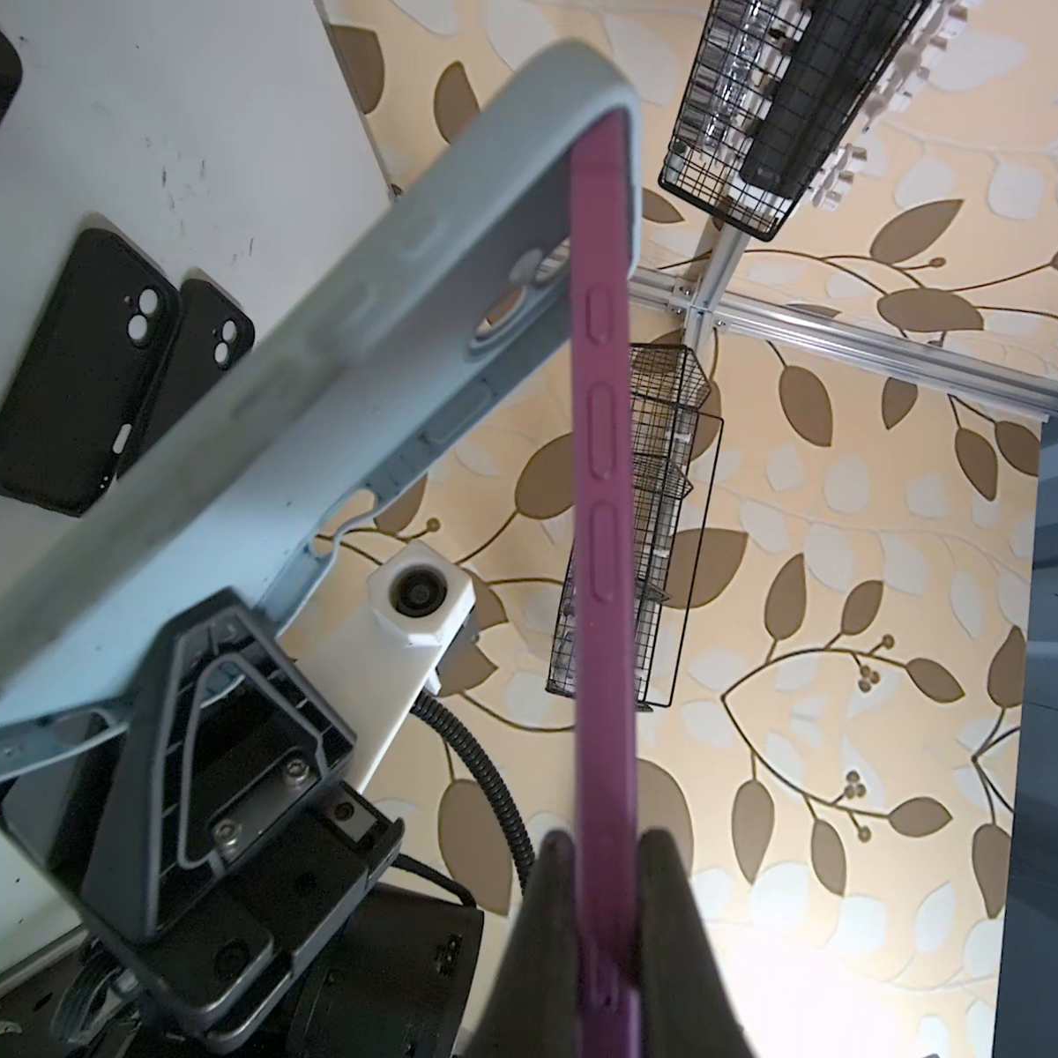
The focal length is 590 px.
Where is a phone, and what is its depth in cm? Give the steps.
Position in the image: (110, 317)
Edges: (29, 502), (140, 255)
Span in the image = √((140 - 29)² + (502 - 255)²) = 271 px
Physical span ≈ 15.3 cm
Distance = focal length × physical span / span in the image = 590 × 15.3 / 271 = 33.3 cm
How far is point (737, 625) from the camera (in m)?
0.758
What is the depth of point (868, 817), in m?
0.739
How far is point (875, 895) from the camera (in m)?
0.726
